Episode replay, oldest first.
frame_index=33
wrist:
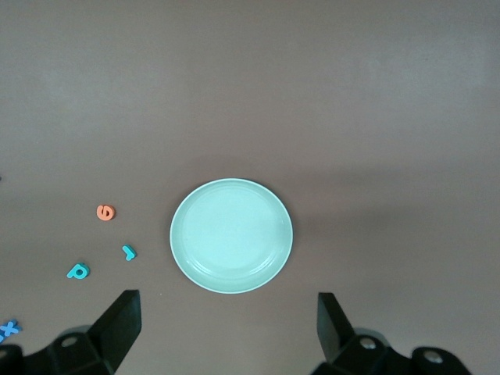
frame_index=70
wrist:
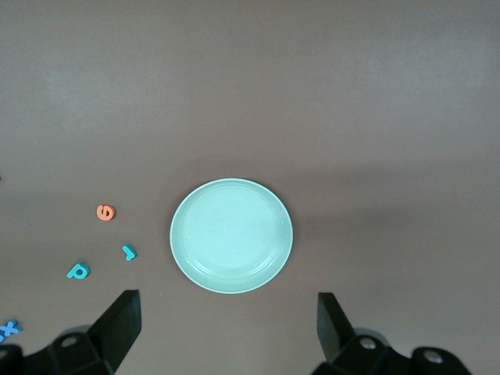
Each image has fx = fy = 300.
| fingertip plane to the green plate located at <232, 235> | 34 cm |
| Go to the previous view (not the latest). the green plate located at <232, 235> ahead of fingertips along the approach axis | 34 cm |
